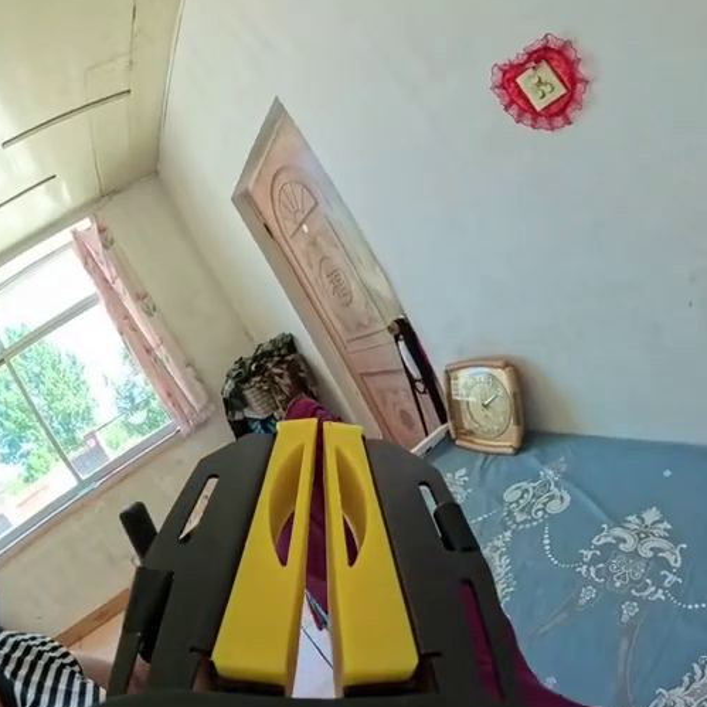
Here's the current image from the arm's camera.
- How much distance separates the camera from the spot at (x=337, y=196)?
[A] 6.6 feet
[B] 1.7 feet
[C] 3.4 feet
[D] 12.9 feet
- [A] 6.6 feet
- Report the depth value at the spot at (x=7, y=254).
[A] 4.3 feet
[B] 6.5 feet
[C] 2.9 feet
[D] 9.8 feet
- [D] 9.8 feet
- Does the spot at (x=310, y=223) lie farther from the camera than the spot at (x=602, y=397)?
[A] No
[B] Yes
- [B] Yes
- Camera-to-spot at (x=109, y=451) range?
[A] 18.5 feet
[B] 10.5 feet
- [B] 10.5 feet
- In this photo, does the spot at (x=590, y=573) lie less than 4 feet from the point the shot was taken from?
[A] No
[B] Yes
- [B] Yes
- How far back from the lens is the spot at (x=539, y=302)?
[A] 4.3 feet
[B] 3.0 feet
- [A] 4.3 feet
